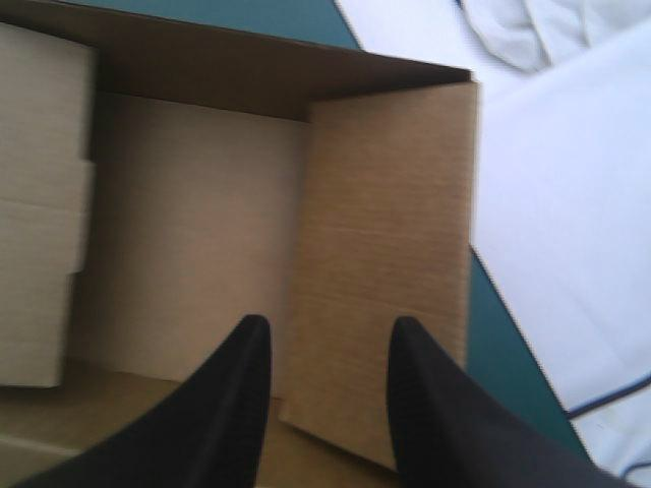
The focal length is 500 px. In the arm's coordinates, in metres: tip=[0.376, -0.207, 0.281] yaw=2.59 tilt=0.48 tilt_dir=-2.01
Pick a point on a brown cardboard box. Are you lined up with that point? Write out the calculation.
Brown cardboard box: at (209, 192)
Going straight down, the gripper lands at: (342, 307)
Offset right in the picture: about -0.078 m
Offset up in the picture: about 0.067 m
Picture right, in the arm's axes = (cos(yaw), sin(yaw)) = (cos(2.59), sin(2.59)) = (-0.852, 0.524)
Picture up, in the arm's axes = (-sin(yaw), cos(yaw)) = (-0.524, -0.852)
Move = offset right * picture right + offset up * picture up = -0.078 * (-0.852, 0.524) + 0.067 * (-0.524, -0.852) = (0.031, -0.098) m
Target = tip + move = (0.376, -0.207) + (0.031, -0.098) = (0.407, -0.305) m
Distance to move = sqrt(0.031^2 + (-0.098)^2) = 0.103 m
Lined up (within 0.02 m)? 0.103 >= 0.02, so no
